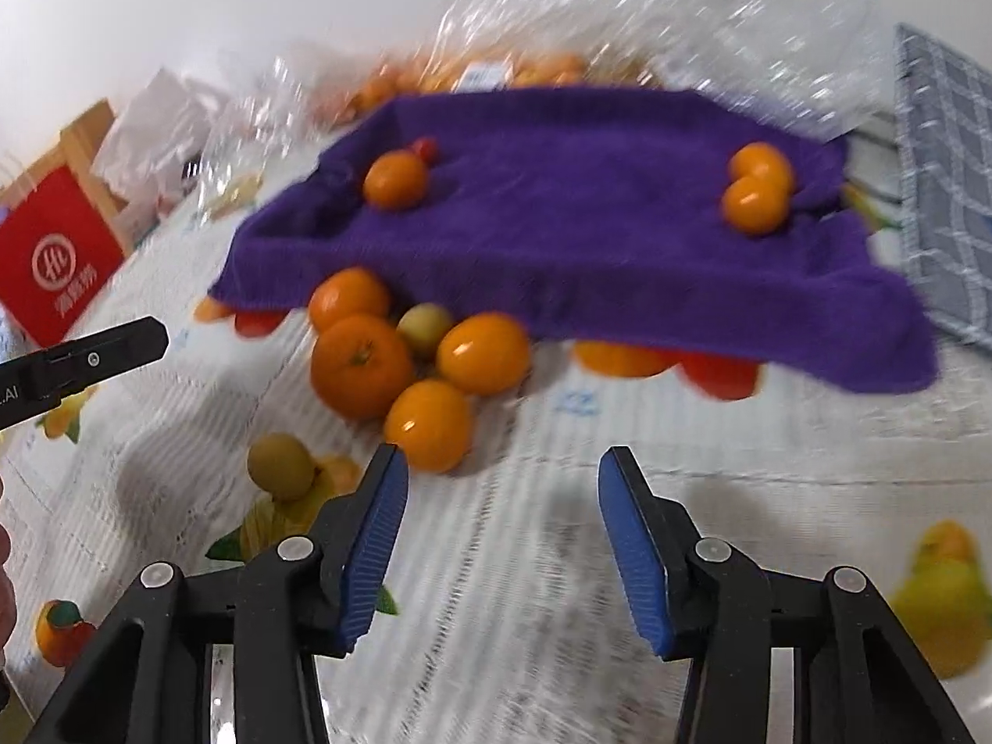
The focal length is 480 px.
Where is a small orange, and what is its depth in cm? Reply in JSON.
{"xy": [429, 421], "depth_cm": 16.5}
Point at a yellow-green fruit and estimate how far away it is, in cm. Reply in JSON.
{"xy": [281, 466], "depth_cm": 16.8}
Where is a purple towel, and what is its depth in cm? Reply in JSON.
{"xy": [572, 209], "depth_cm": 26.8}
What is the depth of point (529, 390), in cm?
19.7
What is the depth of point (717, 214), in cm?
24.0
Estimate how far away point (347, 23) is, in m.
0.493
